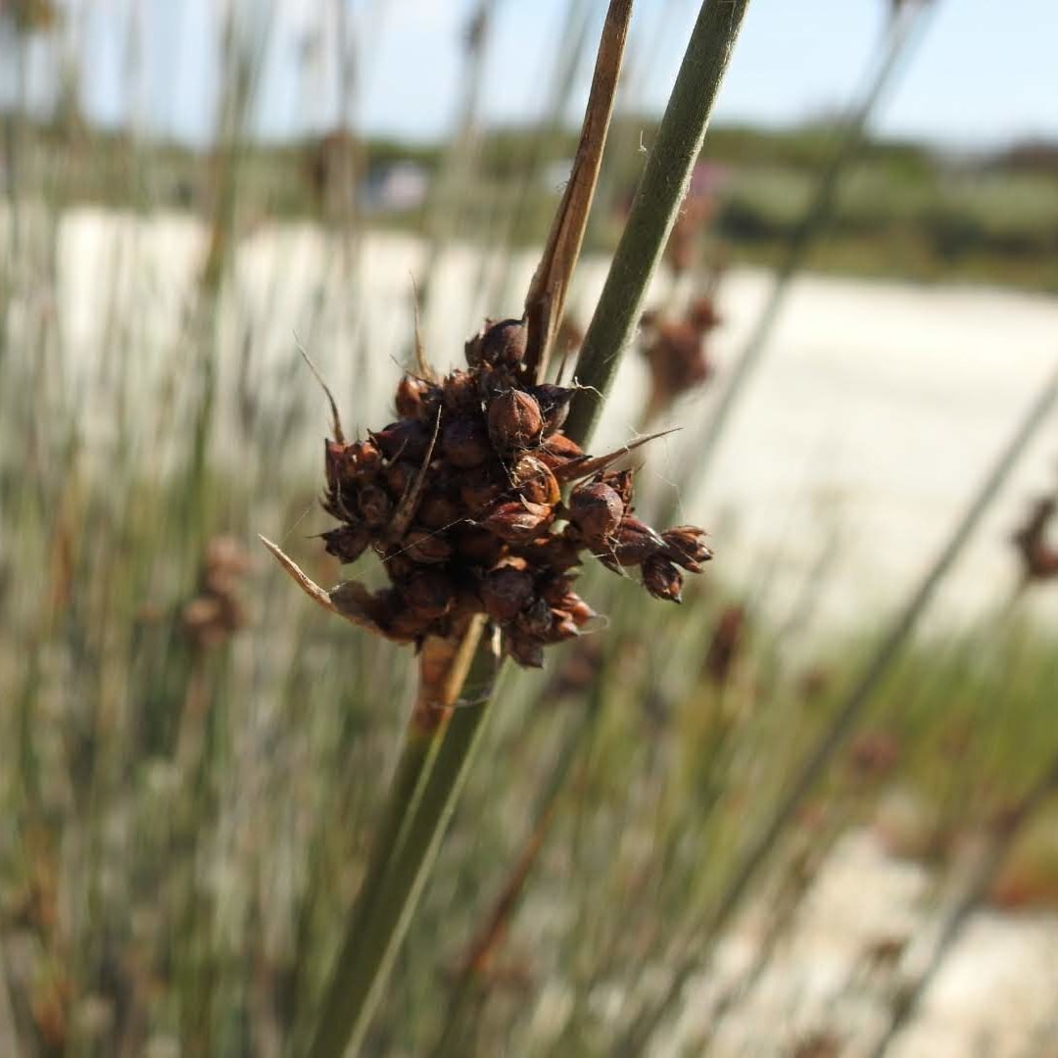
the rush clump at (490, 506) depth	12cm
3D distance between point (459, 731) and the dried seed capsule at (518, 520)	2cm
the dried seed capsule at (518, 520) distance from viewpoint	12cm
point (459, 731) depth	14cm
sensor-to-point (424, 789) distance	14cm
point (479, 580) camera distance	13cm
